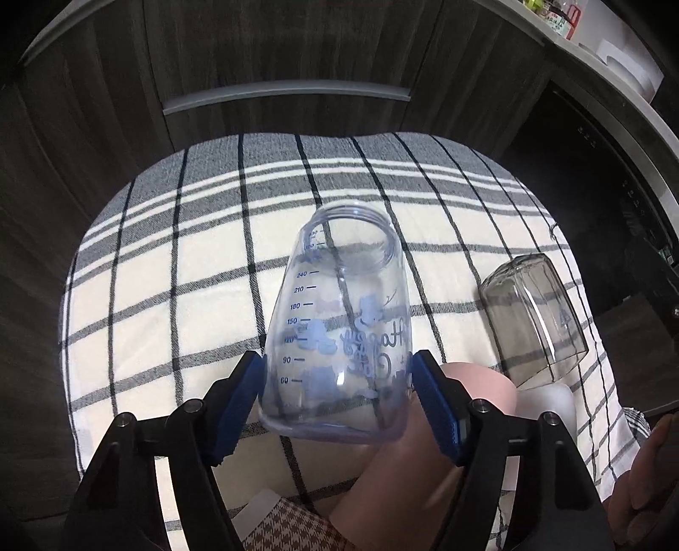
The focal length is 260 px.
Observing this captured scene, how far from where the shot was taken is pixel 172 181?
207 millimetres

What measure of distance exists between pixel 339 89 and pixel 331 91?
2.0 cm

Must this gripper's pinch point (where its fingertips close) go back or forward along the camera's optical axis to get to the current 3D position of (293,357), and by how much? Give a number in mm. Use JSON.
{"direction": "back", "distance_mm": 35}

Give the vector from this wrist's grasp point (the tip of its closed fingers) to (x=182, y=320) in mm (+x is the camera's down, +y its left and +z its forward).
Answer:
(-12, 105, 24)

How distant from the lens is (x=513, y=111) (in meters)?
0.53

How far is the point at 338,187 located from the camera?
0.23 m

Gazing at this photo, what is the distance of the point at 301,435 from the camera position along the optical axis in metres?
0.09

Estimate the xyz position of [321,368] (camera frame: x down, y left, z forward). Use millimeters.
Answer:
(29, 6, 92)

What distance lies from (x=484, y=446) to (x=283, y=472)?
124 millimetres

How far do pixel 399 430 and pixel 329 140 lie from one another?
0.28m

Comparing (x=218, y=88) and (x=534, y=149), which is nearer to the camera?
(x=218, y=88)

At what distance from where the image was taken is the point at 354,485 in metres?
0.10

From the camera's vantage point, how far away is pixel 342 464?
0.13m

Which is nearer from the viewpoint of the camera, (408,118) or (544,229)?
(544,229)

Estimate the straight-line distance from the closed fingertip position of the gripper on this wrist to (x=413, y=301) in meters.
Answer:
0.08

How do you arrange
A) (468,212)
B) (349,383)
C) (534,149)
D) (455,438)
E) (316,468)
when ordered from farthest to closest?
(534,149) → (468,212) → (316,468) → (349,383) → (455,438)

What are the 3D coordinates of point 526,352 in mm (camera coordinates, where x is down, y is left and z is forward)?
(57, -167, 179)

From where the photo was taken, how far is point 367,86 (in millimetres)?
475

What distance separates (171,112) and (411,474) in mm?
690

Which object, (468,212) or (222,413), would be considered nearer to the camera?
(222,413)

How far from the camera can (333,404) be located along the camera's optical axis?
8.8cm

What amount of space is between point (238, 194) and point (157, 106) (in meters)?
0.47

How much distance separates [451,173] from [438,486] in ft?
0.99

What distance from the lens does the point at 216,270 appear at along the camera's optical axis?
0.17 meters

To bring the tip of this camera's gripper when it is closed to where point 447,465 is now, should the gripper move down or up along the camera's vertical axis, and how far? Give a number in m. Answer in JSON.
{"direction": "down", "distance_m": 0.040}

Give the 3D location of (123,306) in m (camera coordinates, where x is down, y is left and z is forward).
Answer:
(0.014, 0.163, 0.150)

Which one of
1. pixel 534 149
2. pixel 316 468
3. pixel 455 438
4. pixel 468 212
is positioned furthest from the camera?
pixel 534 149
